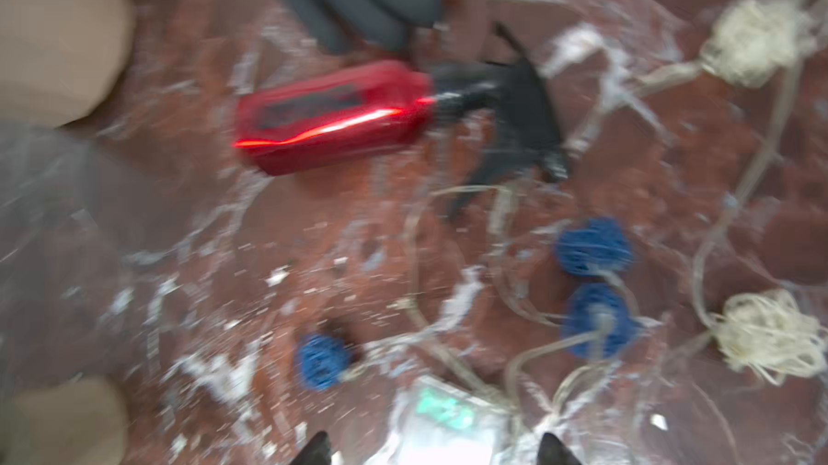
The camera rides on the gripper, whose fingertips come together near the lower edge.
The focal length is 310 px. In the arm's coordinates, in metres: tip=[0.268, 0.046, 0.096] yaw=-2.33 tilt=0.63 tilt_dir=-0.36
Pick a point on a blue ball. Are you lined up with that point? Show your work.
Blue ball: pixel (323, 355)
Going straight down, the gripper lands at: (476, 379)
Offset right in the image ≈ -0.090 m
Offset up in the image ≈ 0.012 m
Image right, in the arm's axes = (cos(yaw), sin(yaw)) = (cos(-2.33), sin(-2.33)) = (-0.688, -0.725)
Image up, in the arm's axes = (-sin(yaw), cos(yaw)) = (0.725, -0.688)
Move = offset right × image right + offset up × image up = -0.090 × (-0.688, -0.725) + 0.012 × (0.725, -0.688) = (0.071, 0.057) m
New position = tip + move = (0.268, 0.046) + (0.071, 0.057) = (0.339, 0.103) m
Distance to move = √(0.071² + 0.057²) = 0.091 m
Lined up (within 0.02 m)? 0.091 ≥ 0.02, so no
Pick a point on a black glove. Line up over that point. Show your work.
Black glove: pixel (378, 13)
Going straight down, the gripper lands at: (476, 379)
Offset right in the image ≈ -0.055 m
Offset up in the image ≈ 0.212 m
Image right, in the arm's axes = (cos(yaw), sin(yaw)) = (cos(-2.33), sin(-2.33)) = (-0.688, -0.725)
Image up, in the arm's axes = (-sin(yaw), cos(yaw)) = (0.725, -0.688)
Move = offset right × image right + offset up × image up = -0.055 × (-0.688, -0.725) + 0.212 × (0.725, -0.688) = (0.192, -0.106) m
New position = tip + move = (0.268, 0.046) + (0.192, -0.106) = (0.460, -0.060) m
Distance to move = √(0.192² + (-0.106)²) = 0.219 m
Lined up already (within 0.02 m)? 0.219 ≥ 0.02, so no
